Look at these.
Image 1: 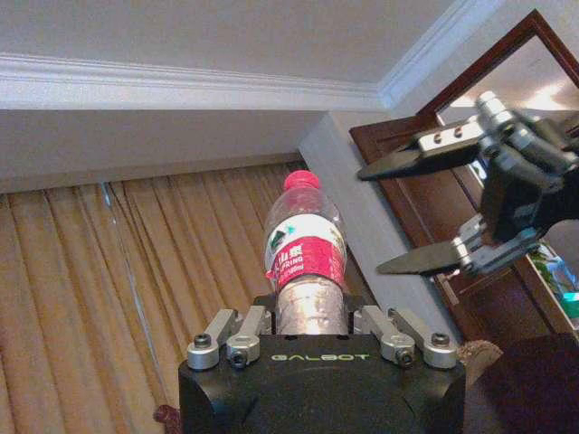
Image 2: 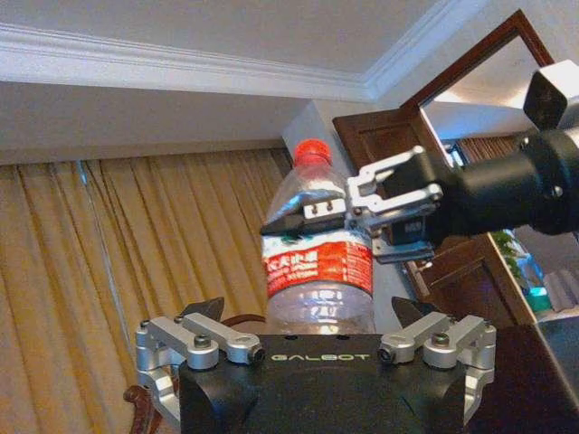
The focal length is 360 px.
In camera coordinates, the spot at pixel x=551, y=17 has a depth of 1.98 m.
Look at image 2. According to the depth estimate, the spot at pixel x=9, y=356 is 1.68 m from the camera.
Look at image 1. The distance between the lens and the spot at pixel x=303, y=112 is 2.39 m.
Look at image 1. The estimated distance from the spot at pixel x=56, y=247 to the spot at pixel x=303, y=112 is 1.70 m.
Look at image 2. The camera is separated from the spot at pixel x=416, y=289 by 2.10 m.
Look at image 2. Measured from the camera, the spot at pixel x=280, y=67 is 2.37 m away.
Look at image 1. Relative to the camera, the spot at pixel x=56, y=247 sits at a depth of 1.98 m.
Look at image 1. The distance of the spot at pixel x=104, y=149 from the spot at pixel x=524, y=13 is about 2.63 m.
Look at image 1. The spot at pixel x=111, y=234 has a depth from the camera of 2.17 m.
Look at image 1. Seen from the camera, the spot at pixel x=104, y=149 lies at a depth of 1.90 m.
